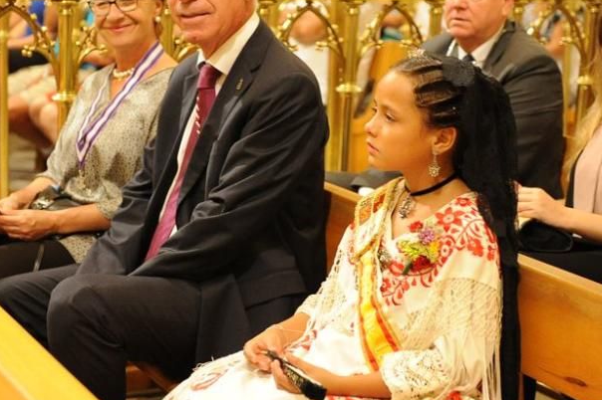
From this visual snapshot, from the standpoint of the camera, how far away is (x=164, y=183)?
10.5 ft

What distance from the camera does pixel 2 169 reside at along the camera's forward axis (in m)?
4.36

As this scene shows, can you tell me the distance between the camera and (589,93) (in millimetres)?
4891

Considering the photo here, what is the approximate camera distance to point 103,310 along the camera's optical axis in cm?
285

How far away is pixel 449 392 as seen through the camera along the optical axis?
2415 millimetres

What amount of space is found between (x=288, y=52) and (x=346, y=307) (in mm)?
789

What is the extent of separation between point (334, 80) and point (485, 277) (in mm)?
2375

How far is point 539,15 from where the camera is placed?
5.33m

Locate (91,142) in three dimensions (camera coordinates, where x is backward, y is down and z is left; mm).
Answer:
(-3575, -165, 606)

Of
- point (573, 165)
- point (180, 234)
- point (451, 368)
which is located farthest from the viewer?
point (573, 165)

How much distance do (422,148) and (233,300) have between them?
0.68 m

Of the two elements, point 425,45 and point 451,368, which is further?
point 425,45

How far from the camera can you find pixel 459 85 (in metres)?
2.49

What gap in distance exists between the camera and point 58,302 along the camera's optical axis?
9.43ft

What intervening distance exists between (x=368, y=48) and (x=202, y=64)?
163 centimetres

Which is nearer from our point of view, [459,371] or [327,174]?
[459,371]

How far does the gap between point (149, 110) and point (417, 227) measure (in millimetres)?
1236

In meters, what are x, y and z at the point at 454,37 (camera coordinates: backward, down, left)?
(-3.87, -0.51, -0.48)

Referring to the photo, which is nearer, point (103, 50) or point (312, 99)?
point (312, 99)

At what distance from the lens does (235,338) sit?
2914 mm

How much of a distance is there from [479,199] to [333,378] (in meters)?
0.46

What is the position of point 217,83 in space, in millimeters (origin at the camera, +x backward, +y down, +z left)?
(-3124, -295, 210)

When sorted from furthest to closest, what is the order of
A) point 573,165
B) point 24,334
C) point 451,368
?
point 573,165 > point 451,368 > point 24,334
